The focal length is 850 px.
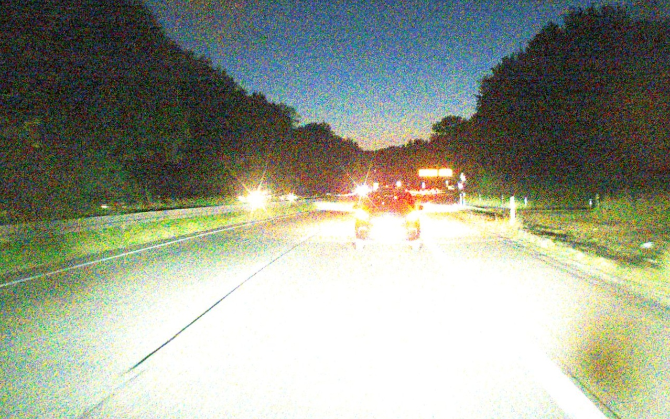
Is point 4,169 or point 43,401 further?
point 4,169

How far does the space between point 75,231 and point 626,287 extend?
12.2 meters

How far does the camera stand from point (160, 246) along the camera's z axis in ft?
77.6

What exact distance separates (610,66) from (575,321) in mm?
62517

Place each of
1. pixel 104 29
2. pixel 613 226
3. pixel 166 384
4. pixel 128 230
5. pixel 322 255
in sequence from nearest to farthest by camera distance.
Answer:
pixel 166 384
pixel 322 255
pixel 128 230
pixel 613 226
pixel 104 29

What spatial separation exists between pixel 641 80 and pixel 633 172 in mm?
7150

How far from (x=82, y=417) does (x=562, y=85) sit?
7372 cm

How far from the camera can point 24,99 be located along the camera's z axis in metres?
53.4

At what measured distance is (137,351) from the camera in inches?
325

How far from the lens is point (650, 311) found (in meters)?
11.1

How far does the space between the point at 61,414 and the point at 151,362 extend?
5.81ft

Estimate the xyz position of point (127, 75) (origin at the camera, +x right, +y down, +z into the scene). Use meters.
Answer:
(-17.44, -10.83, 72.30)

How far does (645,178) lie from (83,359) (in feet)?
206

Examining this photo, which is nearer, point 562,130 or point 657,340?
point 657,340

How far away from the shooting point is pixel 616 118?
67.2 meters

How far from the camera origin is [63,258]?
17.8 meters

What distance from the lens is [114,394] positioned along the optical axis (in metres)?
6.62

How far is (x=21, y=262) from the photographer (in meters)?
16.2

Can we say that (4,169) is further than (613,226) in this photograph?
Yes

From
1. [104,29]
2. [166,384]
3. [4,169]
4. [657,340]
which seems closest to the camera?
[166,384]

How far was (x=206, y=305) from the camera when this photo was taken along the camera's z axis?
1136cm

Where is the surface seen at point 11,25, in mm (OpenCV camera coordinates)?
(-19526, -10631, 52148)

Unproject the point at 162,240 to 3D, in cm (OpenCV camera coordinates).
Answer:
(-509, 88, 2539)
